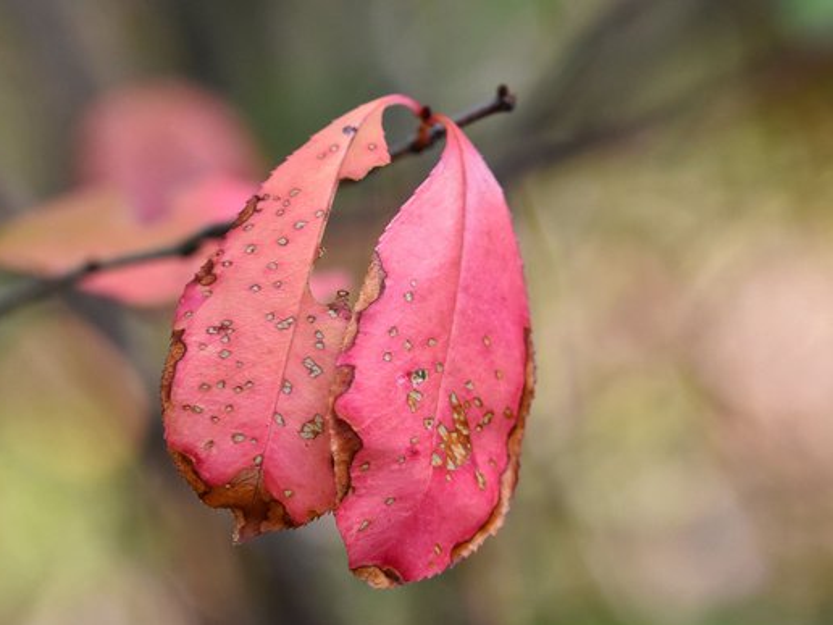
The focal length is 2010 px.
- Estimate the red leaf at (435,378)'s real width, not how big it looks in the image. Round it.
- The width across the red leaf at (435,378) works out to 2 cm.
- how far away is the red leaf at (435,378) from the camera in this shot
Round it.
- The depth of the red leaf at (435,378) is 23 cm.
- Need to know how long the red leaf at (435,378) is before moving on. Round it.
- End to end, the red leaf at (435,378) spans about 5 cm.
